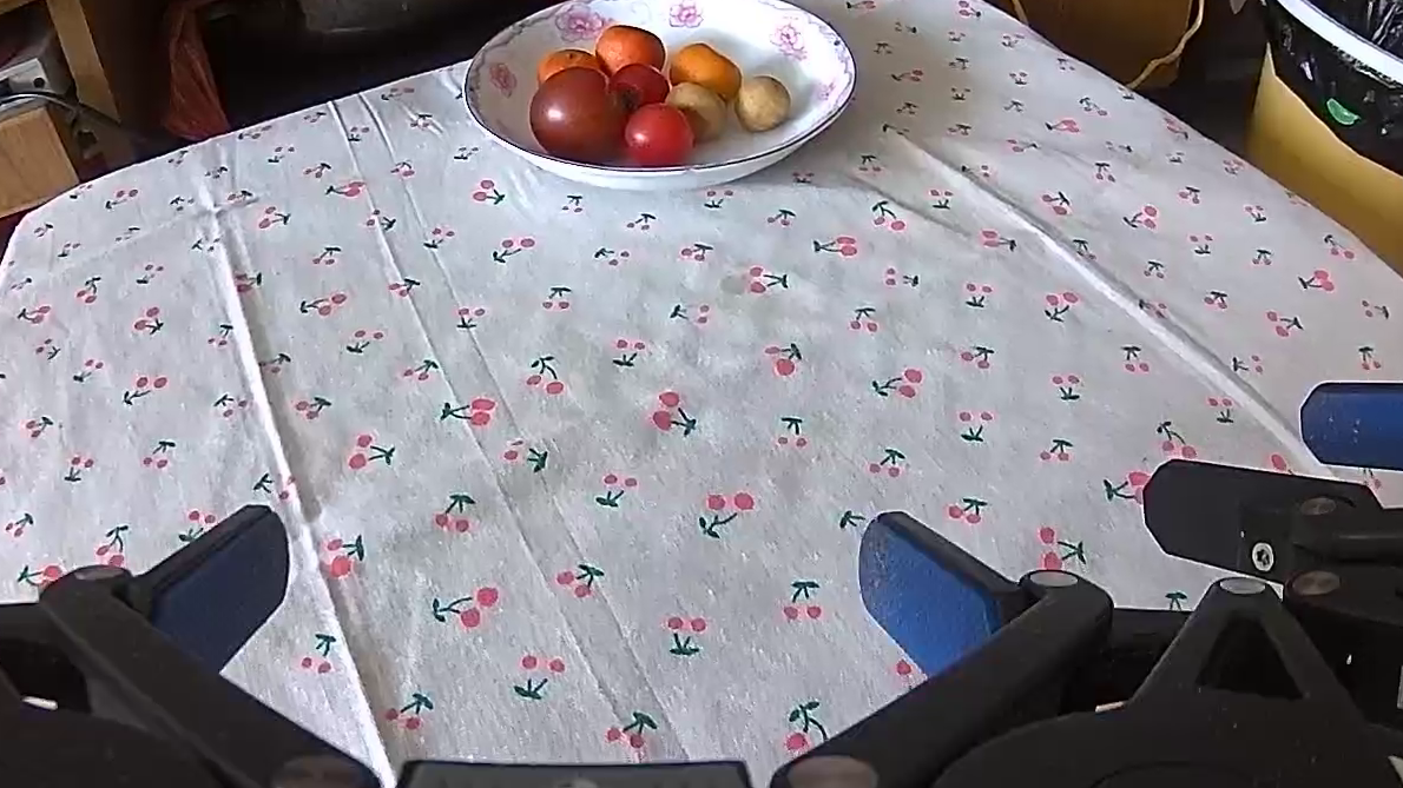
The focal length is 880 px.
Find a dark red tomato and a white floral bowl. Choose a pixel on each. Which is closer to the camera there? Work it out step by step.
Dark red tomato: at (577, 114), depth: about 36.1 cm
White floral bowl: at (766, 35), depth: about 43.3 cm
Compare the depths: 36.1 < 43.3
Answer: dark red tomato
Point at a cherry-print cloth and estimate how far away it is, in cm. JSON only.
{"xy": [577, 455], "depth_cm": 27.2}
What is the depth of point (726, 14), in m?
0.447
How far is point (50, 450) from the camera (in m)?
0.285
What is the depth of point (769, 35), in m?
0.432
